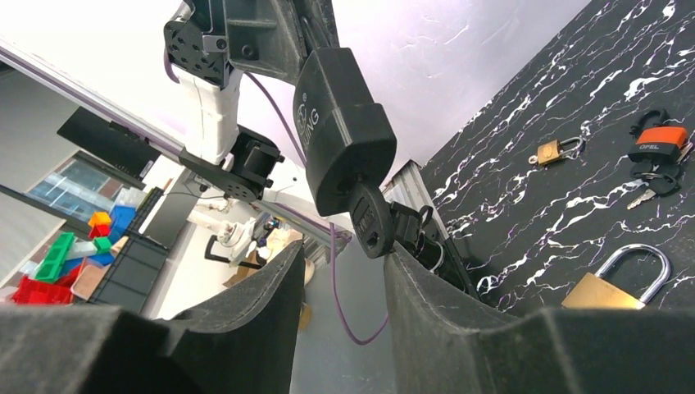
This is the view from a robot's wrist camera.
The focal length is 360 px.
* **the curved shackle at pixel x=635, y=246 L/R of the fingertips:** Right.
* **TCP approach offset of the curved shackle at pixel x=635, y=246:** 12.8 centimetres.
